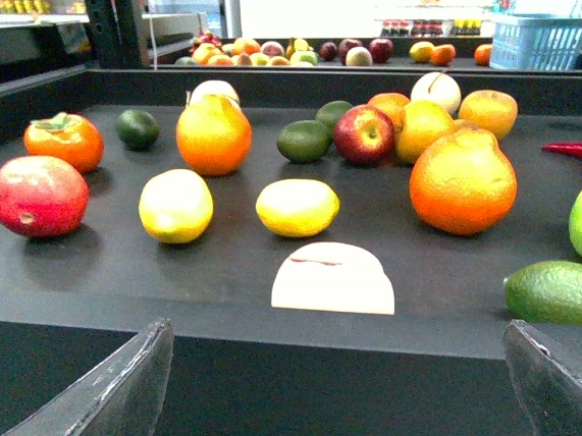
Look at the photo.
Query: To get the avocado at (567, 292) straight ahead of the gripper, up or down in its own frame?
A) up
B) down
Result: B
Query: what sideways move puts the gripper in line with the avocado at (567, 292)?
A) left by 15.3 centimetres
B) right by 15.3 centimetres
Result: B
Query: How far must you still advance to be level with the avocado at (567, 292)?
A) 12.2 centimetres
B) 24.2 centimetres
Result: A
